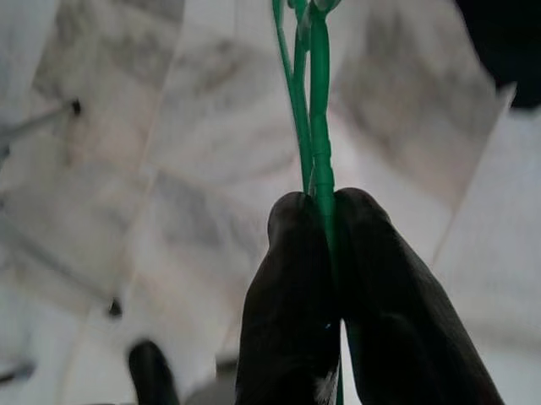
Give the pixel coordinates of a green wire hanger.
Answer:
(311,101)

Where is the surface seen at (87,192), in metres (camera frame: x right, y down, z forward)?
(-0.402, -0.013, 0.745)

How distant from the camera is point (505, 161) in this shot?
2.093ft

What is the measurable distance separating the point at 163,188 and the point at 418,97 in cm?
54.7

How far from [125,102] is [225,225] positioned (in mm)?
380

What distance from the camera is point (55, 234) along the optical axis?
0.740 meters

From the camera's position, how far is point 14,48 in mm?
847

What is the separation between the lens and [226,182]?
0.687 meters

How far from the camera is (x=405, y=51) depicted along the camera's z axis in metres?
0.687

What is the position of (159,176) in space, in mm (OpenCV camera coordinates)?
(-232, -46, 711)

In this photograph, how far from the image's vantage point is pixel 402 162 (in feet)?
2.156

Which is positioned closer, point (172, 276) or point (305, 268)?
point (305, 268)

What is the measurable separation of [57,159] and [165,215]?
0.321 meters

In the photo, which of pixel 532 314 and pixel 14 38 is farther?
pixel 14 38

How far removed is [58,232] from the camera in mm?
739

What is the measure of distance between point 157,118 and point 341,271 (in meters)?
0.744

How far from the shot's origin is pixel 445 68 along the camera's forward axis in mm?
672
